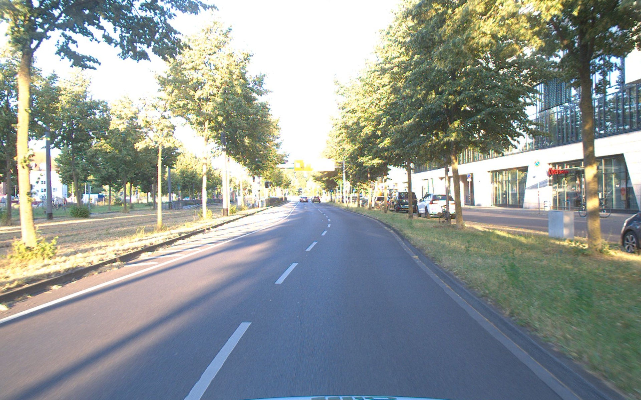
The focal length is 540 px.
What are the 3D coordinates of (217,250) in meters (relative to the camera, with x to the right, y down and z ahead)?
(-2.96, 1.40, 14.75)

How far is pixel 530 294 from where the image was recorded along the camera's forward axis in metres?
6.68

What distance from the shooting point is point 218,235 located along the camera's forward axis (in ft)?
64.2

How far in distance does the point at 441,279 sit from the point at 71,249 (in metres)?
8.86

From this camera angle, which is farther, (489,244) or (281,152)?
(281,152)

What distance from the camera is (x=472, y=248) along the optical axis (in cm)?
1291

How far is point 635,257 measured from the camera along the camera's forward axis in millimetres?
10177

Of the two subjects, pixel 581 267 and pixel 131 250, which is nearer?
pixel 581 267

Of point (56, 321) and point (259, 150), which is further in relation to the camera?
point (259, 150)

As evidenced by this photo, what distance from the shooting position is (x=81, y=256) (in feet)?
37.0

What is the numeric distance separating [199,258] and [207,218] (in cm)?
1695

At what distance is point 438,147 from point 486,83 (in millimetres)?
5021

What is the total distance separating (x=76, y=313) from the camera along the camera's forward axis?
690 cm

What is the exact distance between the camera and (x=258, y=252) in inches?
557

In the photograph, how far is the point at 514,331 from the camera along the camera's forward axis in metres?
5.95

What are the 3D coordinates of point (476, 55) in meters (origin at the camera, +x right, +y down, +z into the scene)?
(2.98, -2.67, 10.65)

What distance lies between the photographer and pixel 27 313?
6.85 meters

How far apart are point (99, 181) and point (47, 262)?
240ft

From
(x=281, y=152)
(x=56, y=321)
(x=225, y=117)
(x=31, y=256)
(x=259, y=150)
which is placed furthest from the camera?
(x=281, y=152)

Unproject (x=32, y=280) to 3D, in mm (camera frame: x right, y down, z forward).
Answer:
(-4690, 1277, 8622)

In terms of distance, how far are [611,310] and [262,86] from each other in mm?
28454

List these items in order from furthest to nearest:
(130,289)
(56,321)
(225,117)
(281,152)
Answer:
(281,152) > (225,117) > (130,289) > (56,321)

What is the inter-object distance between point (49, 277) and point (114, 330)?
3742 millimetres
